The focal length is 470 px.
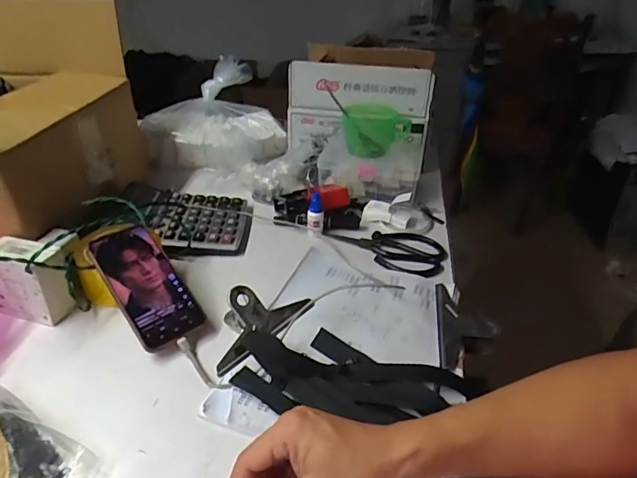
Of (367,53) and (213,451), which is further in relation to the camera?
(367,53)

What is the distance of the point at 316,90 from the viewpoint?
89.3cm

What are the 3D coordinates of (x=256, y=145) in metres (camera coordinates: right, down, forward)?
(-0.123, -0.186, 0.933)

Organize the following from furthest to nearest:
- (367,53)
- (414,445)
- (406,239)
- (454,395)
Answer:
(367,53) > (406,239) > (454,395) > (414,445)

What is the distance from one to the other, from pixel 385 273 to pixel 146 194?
16.57 inches

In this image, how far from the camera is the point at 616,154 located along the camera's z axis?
1957 millimetres

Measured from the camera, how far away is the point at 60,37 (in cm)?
75.6

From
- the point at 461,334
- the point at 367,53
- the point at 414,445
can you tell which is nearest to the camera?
the point at 414,445

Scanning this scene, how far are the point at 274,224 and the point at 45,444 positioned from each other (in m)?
0.43

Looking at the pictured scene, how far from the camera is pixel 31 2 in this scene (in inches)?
28.53

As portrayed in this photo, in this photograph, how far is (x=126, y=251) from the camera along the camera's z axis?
56.7 cm

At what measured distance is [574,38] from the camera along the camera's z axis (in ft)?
6.74

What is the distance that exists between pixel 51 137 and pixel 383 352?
0.51 metres

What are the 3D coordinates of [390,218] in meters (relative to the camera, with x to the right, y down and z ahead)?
(0.118, -0.033, 0.764)

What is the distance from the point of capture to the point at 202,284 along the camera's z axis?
674 mm

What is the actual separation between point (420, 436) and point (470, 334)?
23.9 cm

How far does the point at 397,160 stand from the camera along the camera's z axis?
2.707 feet

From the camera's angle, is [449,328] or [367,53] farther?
[367,53]

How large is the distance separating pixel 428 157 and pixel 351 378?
2.441 ft

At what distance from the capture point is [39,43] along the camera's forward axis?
2.517 ft

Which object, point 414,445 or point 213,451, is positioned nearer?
point 414,445

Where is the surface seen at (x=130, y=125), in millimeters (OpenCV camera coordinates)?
(-338, -203, 839)

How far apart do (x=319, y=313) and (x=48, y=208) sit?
0.40 meters
